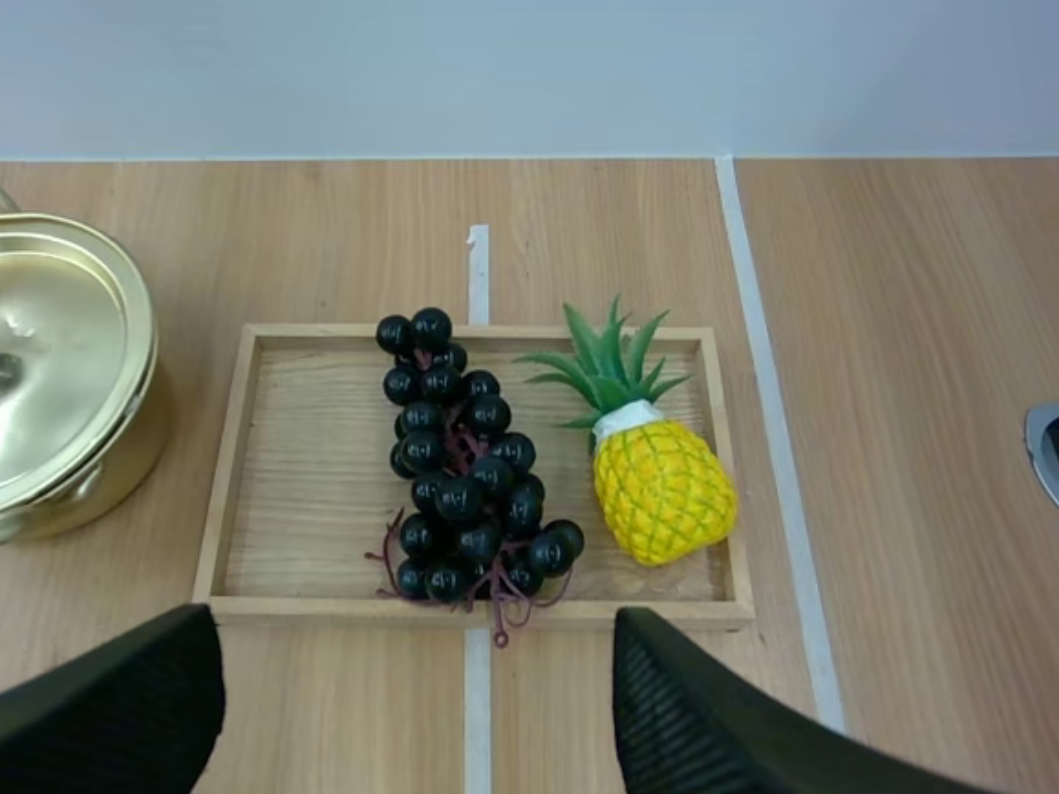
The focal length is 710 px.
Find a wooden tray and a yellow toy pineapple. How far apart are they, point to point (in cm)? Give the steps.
Wooden tray: at (306, 493), depth ≈ 36.9 cm
Yellow toy pineapple: at (664, 489), depth ≈ 30.9 cm
Gap in the image plane ≈ 17.3 cm
Depth gap = 36.9 - 30.9 = 6.0 cm
Total distance = sqrt(gap in the image plane^2 + depth gap^2) = sqrt(17.3^2 + 6.0^2) = 18.3 cm
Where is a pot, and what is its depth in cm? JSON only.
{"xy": [39, 407], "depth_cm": 31.7}
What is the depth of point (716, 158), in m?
0.47
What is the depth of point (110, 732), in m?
0.09
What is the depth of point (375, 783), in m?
0.32
